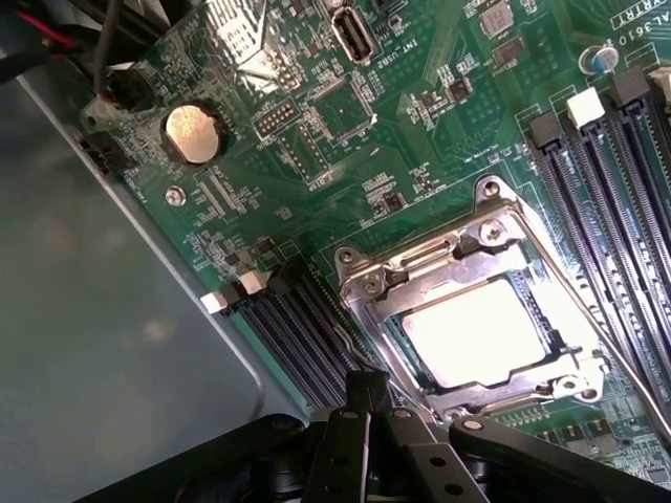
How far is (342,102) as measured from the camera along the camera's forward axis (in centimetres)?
13.3

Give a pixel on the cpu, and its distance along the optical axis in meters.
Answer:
(476,329), 0.151 meters

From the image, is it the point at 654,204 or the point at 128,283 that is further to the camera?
the point at 128,283

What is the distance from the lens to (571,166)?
12.5cm

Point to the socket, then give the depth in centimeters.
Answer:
[476,304], 14.7 centimeters

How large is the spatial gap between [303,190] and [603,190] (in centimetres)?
9.7

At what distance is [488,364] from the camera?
0.16 meters

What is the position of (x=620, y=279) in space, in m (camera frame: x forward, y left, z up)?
(0.138, -0.096, -0.008)

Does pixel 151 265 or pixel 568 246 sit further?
pixel 151 265

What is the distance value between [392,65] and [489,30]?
0.03 metres

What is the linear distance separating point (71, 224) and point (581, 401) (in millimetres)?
204

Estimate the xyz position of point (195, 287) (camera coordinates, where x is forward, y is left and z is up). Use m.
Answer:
(0.175, 0.059, -0.013)

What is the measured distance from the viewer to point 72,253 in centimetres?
13.6

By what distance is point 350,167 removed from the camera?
0.14 meters

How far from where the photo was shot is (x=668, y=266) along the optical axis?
0.433 feet

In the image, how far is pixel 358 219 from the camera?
150mm

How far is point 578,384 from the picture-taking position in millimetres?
154

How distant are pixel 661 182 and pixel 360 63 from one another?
9.7 cm

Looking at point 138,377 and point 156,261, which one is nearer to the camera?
point 138,377
